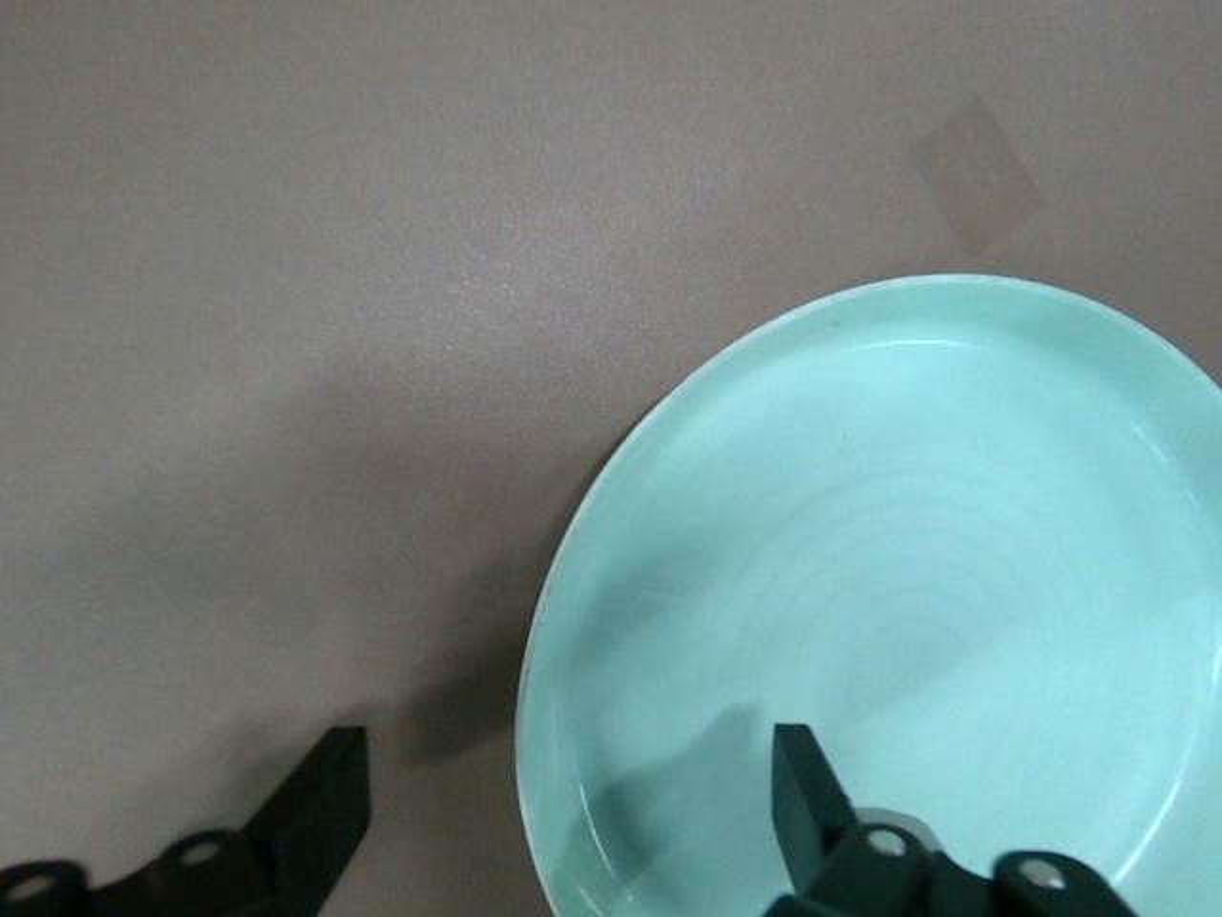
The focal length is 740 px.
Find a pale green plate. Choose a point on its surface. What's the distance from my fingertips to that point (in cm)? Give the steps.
Where the fingertips would meet: pixel (570, 746), depth: about 16.4 cm
Pale green plate: pixel (919, 526), depth: about 16.9 cm
Forward = object depth - fingertip depth = 16.9 - 16.4 = 0.5 cm
Right of the fingertips: about 8.0 cm
Down from the fingertips: about -4.9 cm
Total distance = sqrt(forward^2 + right^2 + down^2) = sqrt(0.5^2 + 8.0^2 + (-4.9)^2) = 9.4 cm
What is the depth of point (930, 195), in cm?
16.6
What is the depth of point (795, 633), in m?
0.17
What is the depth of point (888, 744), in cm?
17.3
